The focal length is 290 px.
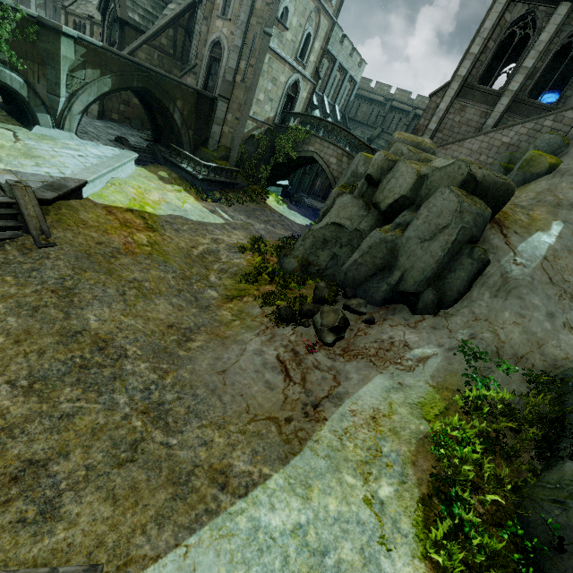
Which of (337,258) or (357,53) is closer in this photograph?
(337,258)

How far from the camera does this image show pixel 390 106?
3878cm

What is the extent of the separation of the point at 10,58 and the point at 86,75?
3.19m

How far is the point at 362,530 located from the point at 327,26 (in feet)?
105

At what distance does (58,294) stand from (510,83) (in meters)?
26.5

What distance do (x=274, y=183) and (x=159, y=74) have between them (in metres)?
12.4

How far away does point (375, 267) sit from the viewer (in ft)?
33.4

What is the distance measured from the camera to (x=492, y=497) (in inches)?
209

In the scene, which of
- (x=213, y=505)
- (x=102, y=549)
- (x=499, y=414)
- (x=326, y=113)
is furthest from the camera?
(x=326, y=113)

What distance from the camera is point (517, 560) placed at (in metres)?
4.36

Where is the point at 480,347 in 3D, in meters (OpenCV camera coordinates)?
(5.24, 1.66, 7.74)

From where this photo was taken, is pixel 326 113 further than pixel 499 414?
Yes

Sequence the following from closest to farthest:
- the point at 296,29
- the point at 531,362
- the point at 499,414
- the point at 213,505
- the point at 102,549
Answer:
the point at 102,549
the point at 213,505
the point at 499,414
the point at 531,362
the point at 296,29

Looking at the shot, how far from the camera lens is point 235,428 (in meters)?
6.33

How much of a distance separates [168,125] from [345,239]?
59.3 ft

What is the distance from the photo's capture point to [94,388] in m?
6.06

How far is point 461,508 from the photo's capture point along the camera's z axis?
5.22m

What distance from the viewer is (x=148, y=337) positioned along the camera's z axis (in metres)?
7.91

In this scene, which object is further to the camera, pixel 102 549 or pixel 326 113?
pixel 326 113

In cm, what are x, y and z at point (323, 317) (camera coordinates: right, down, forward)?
(116, 96, 891)

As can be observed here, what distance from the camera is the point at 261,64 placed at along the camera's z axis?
20.5 meters

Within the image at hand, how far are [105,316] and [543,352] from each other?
1162 centimetres

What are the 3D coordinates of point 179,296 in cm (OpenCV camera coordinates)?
(-387, 37, 1036)
